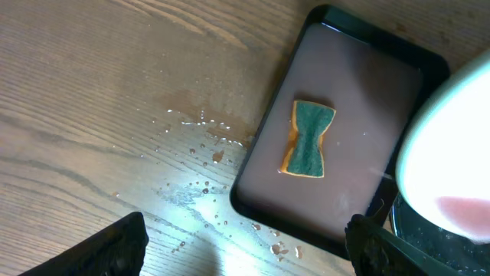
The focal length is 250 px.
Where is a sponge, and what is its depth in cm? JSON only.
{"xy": [311, 117], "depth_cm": 30.5}
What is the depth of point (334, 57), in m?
0.328
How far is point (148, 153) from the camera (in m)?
0.333
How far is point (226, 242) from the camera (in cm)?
33.8
